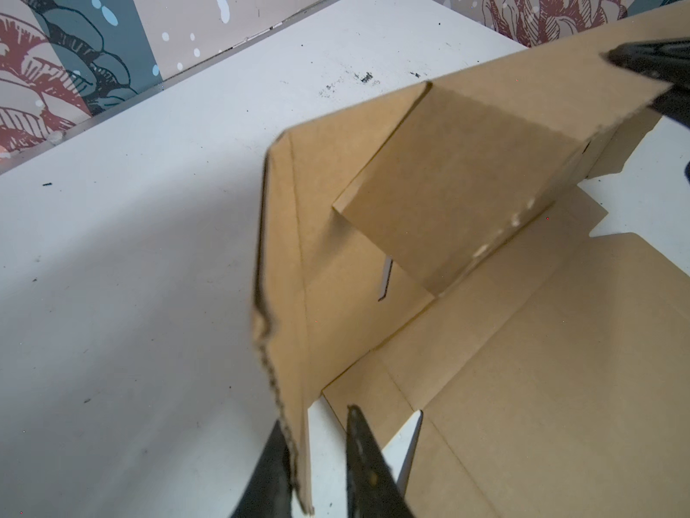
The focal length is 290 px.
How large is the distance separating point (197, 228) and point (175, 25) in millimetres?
249

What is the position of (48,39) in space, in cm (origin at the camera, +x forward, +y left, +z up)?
(22.0, 25.1, 17.3)

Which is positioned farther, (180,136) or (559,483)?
(180,136)

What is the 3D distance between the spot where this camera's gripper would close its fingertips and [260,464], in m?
0.027

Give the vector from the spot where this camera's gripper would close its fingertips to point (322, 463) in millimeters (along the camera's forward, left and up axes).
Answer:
(77, 4, -62)

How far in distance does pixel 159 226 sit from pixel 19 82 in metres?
0.171

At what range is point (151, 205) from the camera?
0.221 m

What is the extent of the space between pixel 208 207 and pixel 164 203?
35 mm

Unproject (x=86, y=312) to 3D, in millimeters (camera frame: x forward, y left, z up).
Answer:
(174, 168, -32)

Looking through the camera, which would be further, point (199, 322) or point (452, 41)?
point (452, 41)

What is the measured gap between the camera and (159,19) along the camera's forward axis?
0.949ft

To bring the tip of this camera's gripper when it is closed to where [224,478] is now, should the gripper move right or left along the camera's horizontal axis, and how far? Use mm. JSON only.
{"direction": "left", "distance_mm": 57}

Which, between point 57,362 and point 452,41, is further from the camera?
point 452,41

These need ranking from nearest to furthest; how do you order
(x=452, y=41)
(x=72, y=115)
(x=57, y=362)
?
(x=57, y=362) → (x=72, y=115) → (x=452, y=41)

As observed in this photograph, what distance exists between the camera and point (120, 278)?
189 millimetres

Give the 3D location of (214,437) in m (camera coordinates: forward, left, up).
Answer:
(0.163, 0.075, -0.096)

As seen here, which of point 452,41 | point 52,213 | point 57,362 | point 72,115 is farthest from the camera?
point 452,41

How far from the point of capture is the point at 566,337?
253 mm

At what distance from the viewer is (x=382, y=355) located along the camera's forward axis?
0.693 feet

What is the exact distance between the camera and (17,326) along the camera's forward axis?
16.1 cm

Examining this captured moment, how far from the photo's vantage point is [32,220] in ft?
0.628

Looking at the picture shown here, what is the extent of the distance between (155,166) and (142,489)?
21.9cm

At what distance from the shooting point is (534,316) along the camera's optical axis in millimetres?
256

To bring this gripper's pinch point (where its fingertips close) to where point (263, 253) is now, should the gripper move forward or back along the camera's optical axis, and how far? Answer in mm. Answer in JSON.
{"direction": "back", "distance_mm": 27}

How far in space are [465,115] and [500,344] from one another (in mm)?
195

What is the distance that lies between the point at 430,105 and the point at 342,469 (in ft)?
0.593

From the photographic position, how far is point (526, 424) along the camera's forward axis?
0.212 metres
